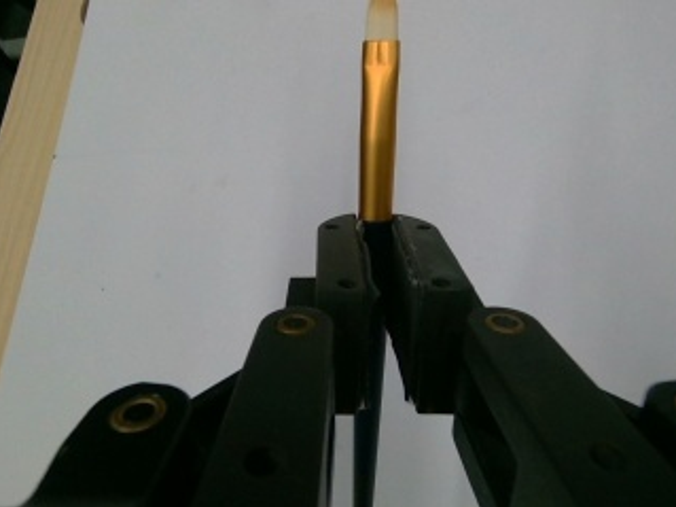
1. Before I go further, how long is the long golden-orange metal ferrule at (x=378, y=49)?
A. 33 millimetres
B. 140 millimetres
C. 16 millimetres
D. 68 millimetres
A.
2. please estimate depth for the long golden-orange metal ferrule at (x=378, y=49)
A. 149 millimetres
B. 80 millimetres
B.
